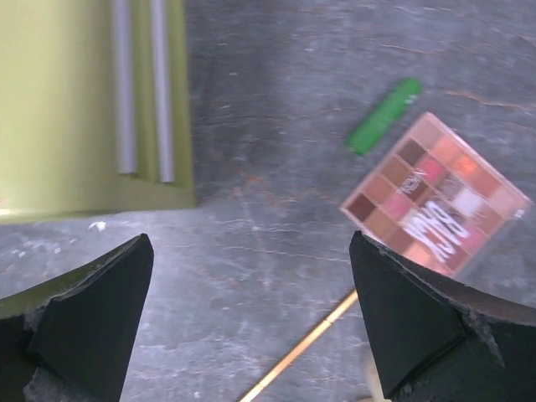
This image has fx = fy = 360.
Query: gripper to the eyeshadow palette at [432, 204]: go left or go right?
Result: right
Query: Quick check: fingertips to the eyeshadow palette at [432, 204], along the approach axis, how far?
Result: 93 mm
